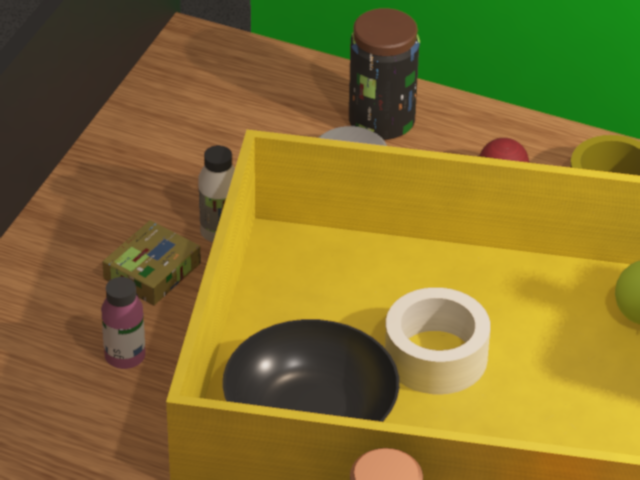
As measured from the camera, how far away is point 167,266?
2453 mm

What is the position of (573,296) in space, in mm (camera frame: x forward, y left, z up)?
(2462, -267, -60)

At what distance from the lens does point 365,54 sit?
2.570 meters

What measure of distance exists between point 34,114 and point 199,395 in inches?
15.73

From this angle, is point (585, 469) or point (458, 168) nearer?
point (585, 469)

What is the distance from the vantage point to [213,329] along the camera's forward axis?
2349 millimetres

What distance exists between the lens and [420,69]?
307.0 centimetres

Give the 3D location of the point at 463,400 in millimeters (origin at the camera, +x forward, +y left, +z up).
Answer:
(2351, -145, -162)

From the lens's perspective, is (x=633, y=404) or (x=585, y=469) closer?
(x=585, y=469)

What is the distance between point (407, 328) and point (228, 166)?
25.8 cm

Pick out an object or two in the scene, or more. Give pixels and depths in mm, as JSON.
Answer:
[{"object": "bowl", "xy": [314, 371], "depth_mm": 2369}, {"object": "box", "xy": [153, 261], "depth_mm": 2459}]

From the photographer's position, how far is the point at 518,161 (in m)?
2.554

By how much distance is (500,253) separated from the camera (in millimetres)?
2509

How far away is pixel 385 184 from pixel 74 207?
34.9cm

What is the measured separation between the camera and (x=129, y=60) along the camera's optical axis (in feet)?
8.929

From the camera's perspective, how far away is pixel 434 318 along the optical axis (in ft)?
7.908

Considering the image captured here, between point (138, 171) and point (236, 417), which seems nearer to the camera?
point (236, 417)

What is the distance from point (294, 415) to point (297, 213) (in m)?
0.404
